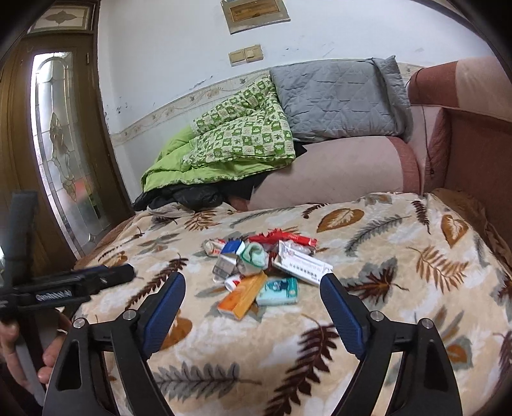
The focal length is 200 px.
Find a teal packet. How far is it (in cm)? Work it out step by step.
Location: (278, 291)
Endpoints: (258, 293), (298, 290)
Size in pixels = sqrt((298 - 258)^2 + (293 - 290)^2) = 40 px
Real size ≈ 7.1 cm
Depth = focal length * real size / size in pixels = 200 * 7.1 / 40 = 35.5 cm
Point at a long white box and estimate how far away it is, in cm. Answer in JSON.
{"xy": [300, 265], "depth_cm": 35.8}
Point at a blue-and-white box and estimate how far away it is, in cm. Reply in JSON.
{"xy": [232, 248], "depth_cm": 34.3}
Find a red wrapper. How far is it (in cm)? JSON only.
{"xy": [282, 238], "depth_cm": 40.8}
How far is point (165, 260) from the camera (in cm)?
51.9
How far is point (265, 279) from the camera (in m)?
0.360
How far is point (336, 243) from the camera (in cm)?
44.2
